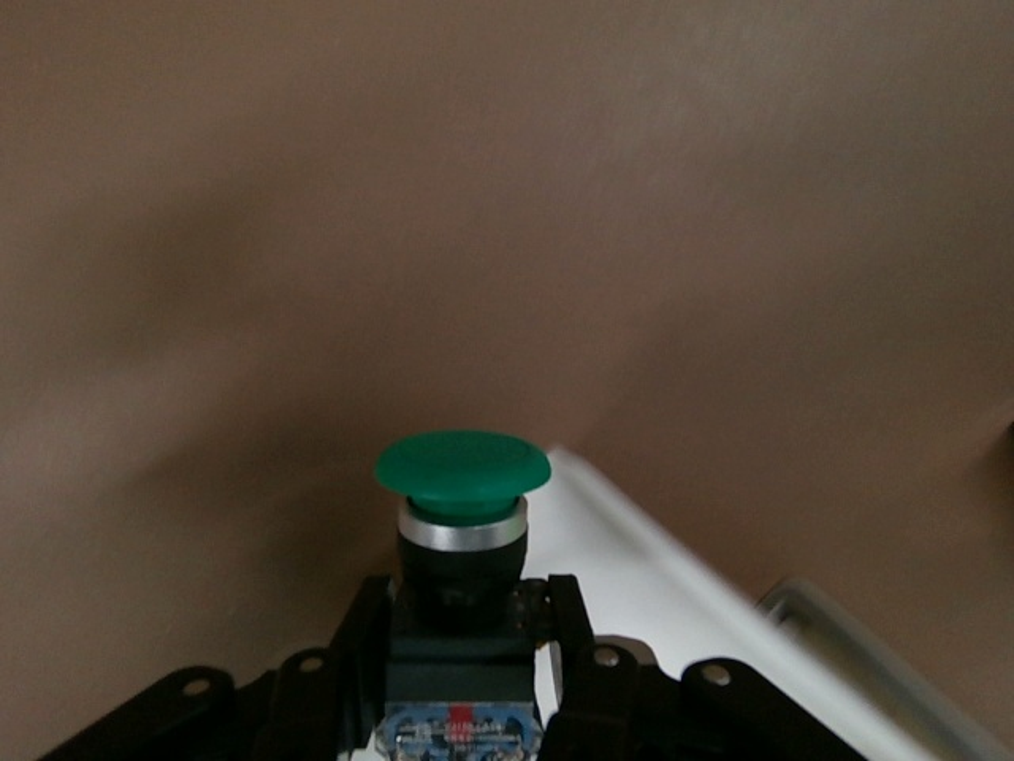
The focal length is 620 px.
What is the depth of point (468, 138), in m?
0.28
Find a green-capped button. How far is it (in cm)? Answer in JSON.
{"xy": [461, 470], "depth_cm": 12.8}
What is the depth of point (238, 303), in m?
0.29
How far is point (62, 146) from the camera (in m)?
0.28
